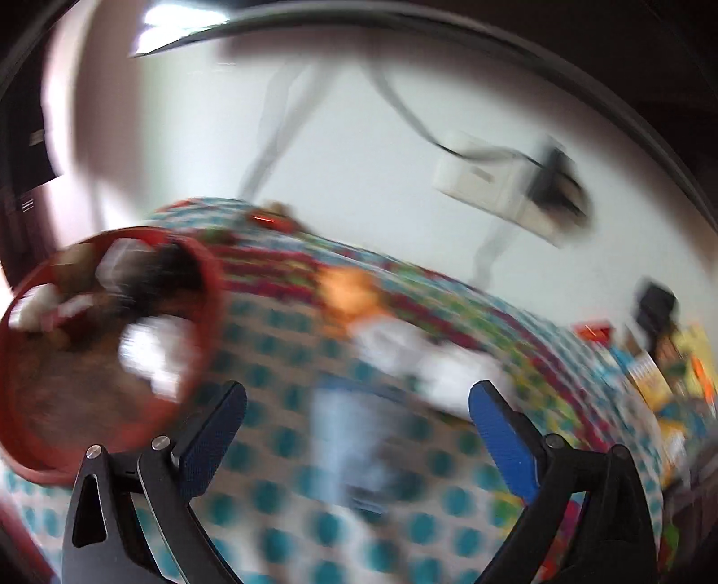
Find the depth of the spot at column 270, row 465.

16.0cm

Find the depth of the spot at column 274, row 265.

33.0cm

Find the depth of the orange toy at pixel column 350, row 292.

25.8cm

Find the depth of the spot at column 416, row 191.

34.2cm

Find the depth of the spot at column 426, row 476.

17.5cm

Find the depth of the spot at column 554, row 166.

22.1cm

